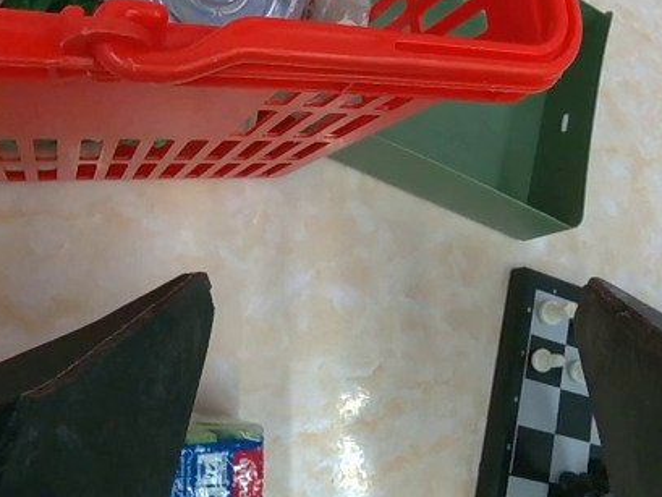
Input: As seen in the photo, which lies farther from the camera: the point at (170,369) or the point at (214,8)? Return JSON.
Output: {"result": "point at (214,8)"}
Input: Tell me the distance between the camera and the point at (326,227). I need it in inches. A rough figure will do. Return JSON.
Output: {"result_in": 17}
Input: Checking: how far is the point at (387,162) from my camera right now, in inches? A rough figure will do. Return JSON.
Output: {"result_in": 16}
